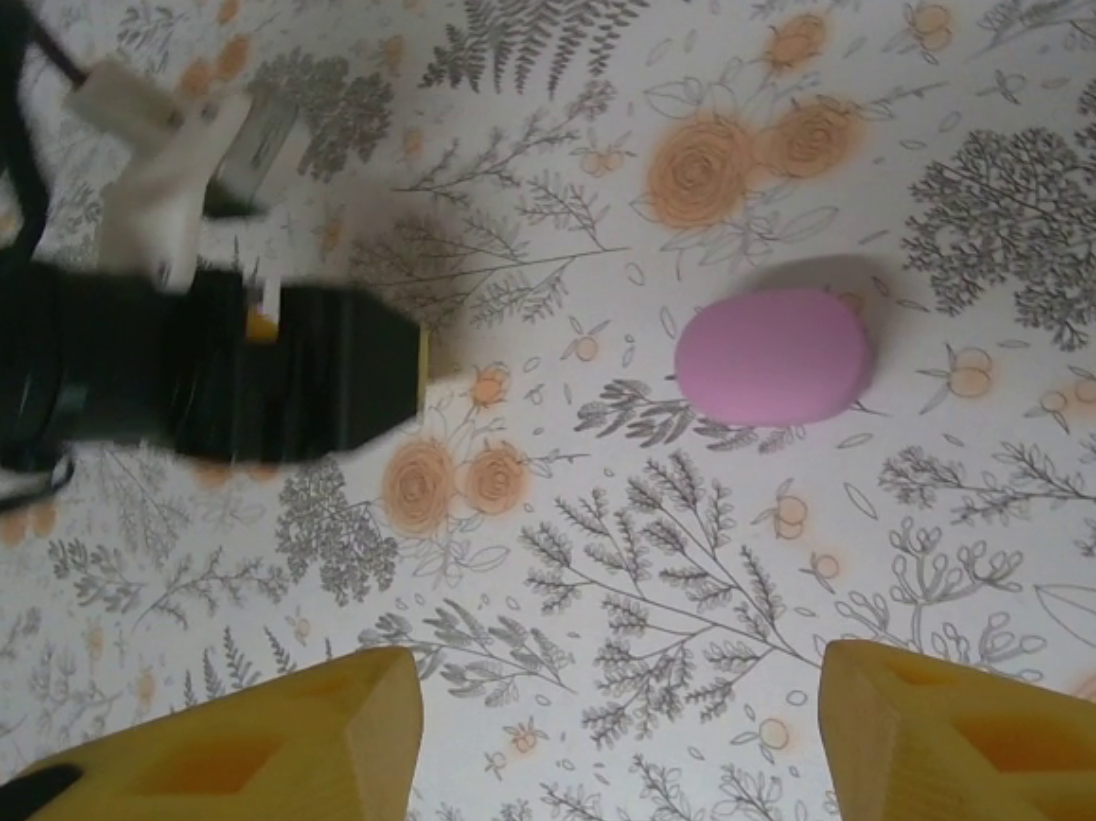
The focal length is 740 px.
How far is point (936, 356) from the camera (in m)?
0.22
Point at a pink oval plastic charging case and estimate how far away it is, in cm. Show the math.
Pixel: (775, 356)
Edges: (674, 357), (873, 357)
Apparent size = 873 - 674 = 199 px
Actual size: about 6.1 cm
Depth = focal length * actual size / apparent size = 740 * 6.1 / 199 = 22.7 cm
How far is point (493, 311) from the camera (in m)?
0.31
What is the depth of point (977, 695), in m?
0.07
